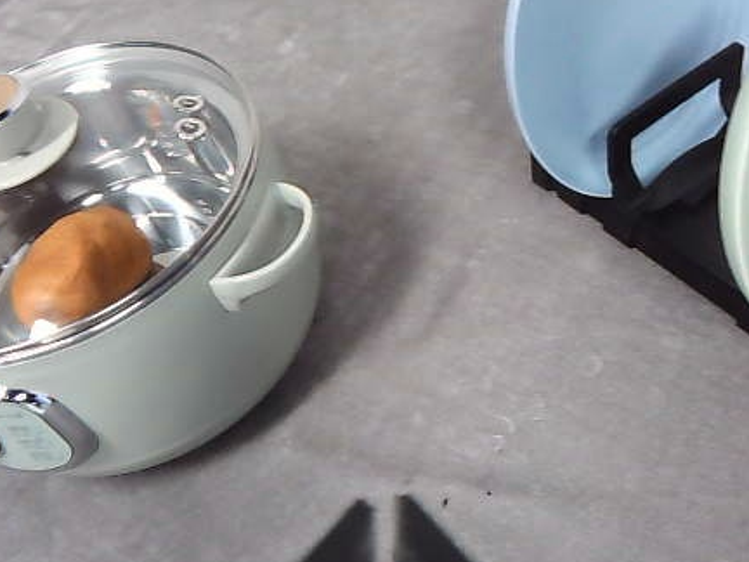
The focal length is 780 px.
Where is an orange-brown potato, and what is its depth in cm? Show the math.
Position in the image: (92, 259)
Endpoints: (13, 297), (140, 233)
Apparent size = √((140 - 13)² + (297 - 233)²) = 142 px
True size ≈ 8.1 cm
Distance = focal length × true size / apparent size = 780 × 8.1 / 142 = 44.5 cm
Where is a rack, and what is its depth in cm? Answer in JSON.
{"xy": [666, 217], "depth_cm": 49.1}
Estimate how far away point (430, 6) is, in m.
0.704
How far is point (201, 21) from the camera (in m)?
0.768
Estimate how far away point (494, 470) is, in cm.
42.6
